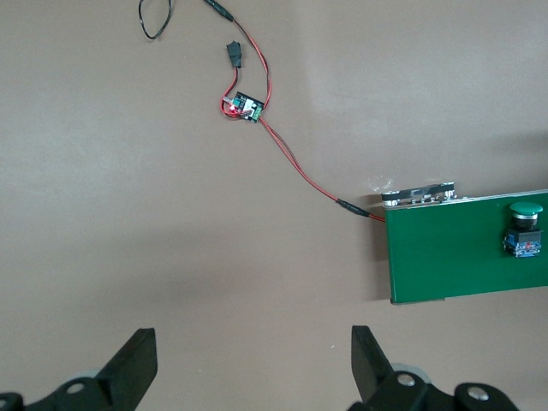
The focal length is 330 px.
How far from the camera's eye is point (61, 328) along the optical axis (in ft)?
1.991

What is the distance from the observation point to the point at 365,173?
1.837 ft

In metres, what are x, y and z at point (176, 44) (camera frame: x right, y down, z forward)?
(-0.163, -0.268, 0.537)

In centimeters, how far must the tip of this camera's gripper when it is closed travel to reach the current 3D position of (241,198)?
41.6

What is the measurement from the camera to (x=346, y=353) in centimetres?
60.5

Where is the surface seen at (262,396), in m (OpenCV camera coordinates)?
(-0.027, 0.351, 0.620)

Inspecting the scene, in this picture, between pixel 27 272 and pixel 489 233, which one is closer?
pixel 489 233

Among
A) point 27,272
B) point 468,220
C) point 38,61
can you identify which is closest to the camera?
point 468,220

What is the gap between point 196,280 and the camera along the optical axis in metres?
0.590

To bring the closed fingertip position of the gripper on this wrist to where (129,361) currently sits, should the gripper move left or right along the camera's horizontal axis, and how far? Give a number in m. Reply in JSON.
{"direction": "left", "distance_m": 0.044}

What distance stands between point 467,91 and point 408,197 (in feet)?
0.689

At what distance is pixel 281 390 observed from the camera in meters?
0.617

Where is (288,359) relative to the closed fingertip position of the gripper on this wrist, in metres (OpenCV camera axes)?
(0.031, 0.214, 0.444)

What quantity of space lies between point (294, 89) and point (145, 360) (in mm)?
489

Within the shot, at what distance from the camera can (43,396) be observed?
24.63 inches

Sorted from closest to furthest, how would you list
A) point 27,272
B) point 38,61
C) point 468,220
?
point 468,220
point 38,61
point 27,272

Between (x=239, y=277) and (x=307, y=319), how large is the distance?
14.5 centimetres

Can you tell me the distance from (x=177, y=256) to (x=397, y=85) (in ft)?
1.548

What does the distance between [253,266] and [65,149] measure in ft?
1.250

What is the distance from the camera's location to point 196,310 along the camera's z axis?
59.7 cm

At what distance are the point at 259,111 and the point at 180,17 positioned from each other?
0.650 ft

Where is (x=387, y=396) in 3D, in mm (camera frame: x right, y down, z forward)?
(32, 55, 97)

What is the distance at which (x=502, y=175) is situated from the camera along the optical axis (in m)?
0.556

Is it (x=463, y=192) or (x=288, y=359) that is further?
(x=288, y=359)

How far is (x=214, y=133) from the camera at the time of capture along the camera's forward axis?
555 mm

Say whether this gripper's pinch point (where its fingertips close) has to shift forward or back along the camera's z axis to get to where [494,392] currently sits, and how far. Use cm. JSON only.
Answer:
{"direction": "back", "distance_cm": 7.0}

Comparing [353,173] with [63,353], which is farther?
[63,353]
